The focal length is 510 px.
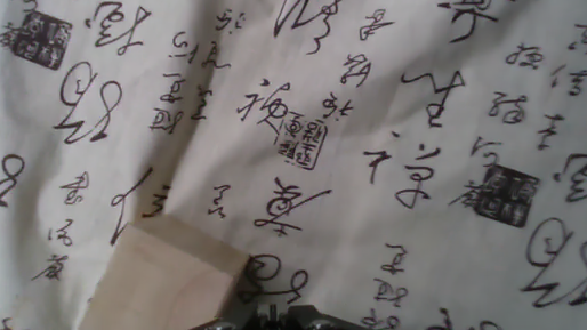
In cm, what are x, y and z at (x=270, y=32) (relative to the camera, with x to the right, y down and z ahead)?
(-1.4, -7.8, 30.5)

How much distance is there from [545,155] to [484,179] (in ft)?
0.119

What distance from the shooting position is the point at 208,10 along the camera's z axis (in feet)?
1.006

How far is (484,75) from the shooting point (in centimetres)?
30.0

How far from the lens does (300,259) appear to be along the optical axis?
0.978ft

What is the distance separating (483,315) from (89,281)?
0.228 m

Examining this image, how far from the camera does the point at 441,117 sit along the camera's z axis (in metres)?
0.300

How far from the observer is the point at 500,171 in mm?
297

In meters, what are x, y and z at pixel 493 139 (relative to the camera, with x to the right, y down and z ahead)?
(0.114, -0.014, 0.298)

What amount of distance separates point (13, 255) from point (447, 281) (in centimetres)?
25.5

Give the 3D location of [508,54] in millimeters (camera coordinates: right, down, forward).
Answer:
(123, -63, 300)

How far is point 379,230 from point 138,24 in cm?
18.8

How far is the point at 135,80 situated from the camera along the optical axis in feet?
1.010

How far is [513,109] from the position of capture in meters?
0.298

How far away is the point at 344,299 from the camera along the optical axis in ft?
0.972

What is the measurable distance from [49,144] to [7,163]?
0.028m

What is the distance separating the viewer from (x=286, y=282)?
0.977 ft

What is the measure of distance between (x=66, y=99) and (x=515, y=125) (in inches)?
10.40
